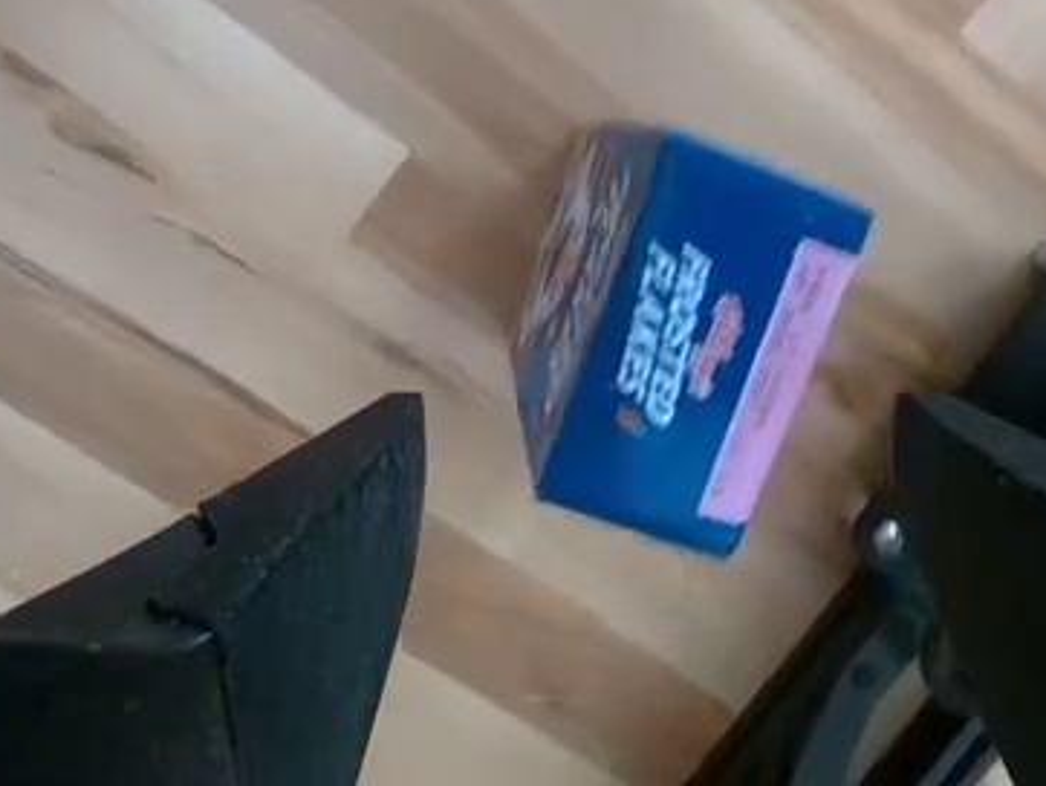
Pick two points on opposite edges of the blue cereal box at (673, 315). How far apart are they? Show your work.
Physical size ~ 7.1 cm
Opposite edges: (595, 513), (738, 156)
Size in pixels = sqrt((738 - 595)**2 + (513 - 156)**2) = 385 px
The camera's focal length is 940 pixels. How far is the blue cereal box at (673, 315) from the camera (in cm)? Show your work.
Depth = focal length * physical size / size in pixels = 940 * 7.1 / 385 = 17.3 cm
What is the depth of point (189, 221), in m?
0.28
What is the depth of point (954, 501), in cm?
9.1
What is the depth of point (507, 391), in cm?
29.9
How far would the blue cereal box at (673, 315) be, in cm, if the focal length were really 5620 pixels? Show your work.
Depth = focal length * physical size / size in pixels = 5620 * 7.1 / 385 = 103.6 cm
